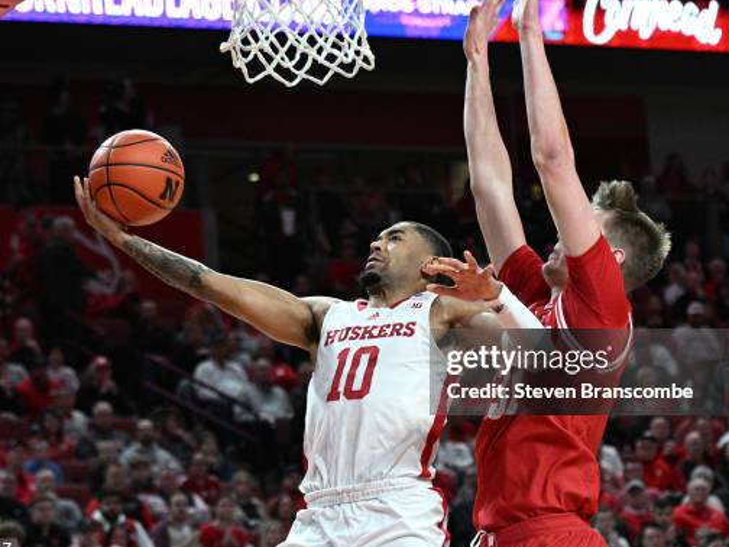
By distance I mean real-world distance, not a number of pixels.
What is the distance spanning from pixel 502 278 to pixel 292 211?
10410 millimetres

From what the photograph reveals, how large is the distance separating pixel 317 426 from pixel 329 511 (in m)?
0.28

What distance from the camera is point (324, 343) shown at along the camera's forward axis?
5.33 m

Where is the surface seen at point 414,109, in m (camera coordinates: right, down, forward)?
(0.60, -1.96, 19.21)

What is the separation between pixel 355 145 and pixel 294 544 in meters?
13.8

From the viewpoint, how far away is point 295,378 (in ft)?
43.7

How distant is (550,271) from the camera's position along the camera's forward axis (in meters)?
4.86

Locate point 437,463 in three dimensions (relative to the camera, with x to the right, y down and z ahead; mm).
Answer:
(523, 1362, 11529)

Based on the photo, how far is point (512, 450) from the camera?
189 inches

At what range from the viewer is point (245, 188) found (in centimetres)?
1624

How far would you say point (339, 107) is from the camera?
1892cm

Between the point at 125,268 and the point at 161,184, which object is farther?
the point at 125,268

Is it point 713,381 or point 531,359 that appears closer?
point 531,359

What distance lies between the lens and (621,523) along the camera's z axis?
11.2 meters

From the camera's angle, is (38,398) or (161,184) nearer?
(161,184)

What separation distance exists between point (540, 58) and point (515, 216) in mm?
682

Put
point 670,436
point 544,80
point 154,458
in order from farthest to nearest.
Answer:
point 670,436, point 154,458, point 544,80

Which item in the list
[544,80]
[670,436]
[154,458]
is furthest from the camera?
[670,436]

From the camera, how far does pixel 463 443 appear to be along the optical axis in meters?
12.0

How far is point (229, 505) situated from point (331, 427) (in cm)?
528

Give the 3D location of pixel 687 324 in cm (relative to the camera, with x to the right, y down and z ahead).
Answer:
(296, 47, 1475)

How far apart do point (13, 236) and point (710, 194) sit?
24.9 ft

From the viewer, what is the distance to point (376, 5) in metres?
11.7
